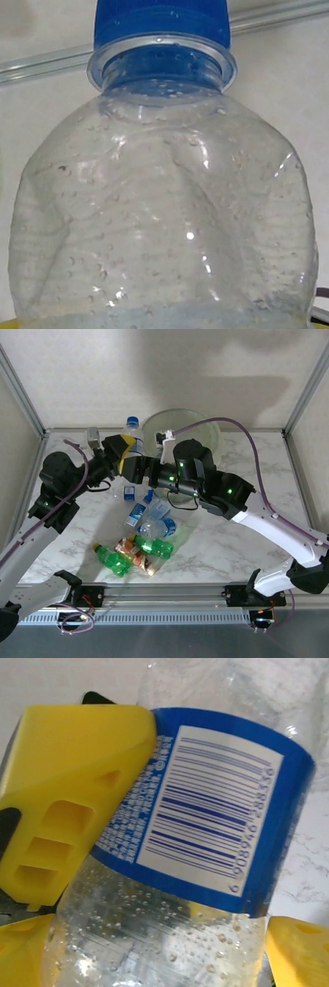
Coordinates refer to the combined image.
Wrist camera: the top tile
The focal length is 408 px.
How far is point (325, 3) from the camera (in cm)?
80.1
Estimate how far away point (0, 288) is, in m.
0.79
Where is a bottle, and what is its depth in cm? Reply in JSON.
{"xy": [162, 228], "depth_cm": 7.1}
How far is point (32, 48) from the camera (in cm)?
79.5
